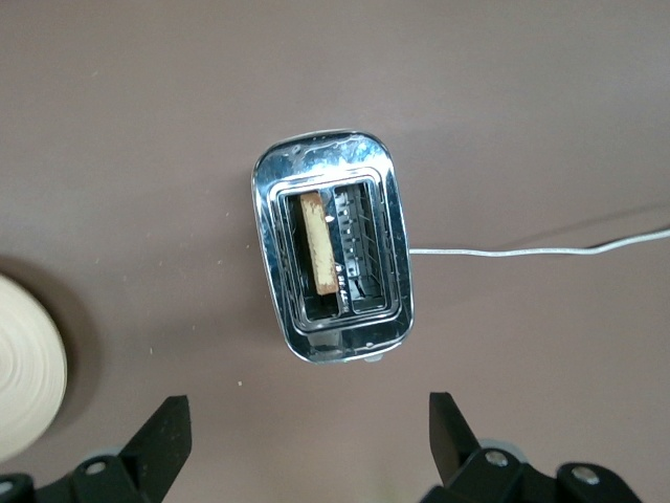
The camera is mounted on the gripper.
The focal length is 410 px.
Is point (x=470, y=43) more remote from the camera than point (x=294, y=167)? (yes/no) yes
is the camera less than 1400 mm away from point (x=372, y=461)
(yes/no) yes
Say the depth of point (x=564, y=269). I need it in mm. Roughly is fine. 643
